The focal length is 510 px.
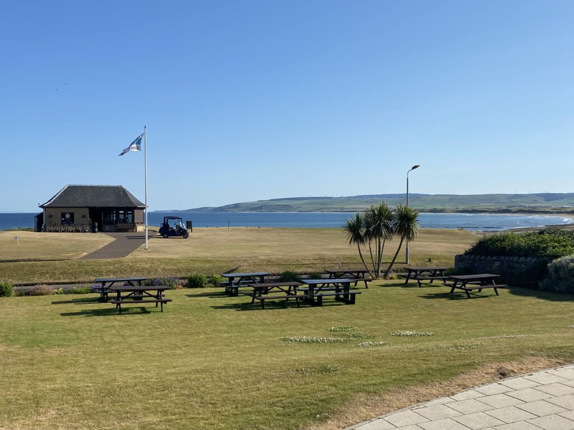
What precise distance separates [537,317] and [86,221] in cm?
5176

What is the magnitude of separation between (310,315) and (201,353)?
5.89 metres

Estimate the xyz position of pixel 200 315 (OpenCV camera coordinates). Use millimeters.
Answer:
(-2607, 3048, 15406)

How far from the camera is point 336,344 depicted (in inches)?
440

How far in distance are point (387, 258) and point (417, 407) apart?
89.4 feet

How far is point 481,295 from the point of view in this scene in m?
19.9

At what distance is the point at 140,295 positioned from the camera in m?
17.4

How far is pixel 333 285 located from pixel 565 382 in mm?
14979

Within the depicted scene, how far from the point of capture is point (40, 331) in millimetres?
12719

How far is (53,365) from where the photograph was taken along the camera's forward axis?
363 inches

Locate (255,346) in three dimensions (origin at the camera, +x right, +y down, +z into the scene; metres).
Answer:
(-0.69, 2.88, 11.16)

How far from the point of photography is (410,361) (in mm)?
8102

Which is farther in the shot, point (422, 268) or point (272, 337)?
point (422, 268)

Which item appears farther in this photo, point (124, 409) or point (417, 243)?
point (417, 243)

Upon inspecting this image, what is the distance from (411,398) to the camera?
256 inches

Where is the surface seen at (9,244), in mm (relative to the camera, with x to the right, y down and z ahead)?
(-19851, 2103, 36344)

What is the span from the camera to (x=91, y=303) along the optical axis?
17672 mm

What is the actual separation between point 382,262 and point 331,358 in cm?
2311

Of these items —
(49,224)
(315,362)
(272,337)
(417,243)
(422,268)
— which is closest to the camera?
(315,362)

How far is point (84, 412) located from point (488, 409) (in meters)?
4.96

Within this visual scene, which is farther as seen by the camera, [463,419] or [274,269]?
[274,269]

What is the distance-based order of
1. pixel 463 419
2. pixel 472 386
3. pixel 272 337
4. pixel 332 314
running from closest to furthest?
1. pixel 463 419
2. pixel 472 386
3. pixel 272 337
4. pixel 332 314

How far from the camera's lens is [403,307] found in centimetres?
1719
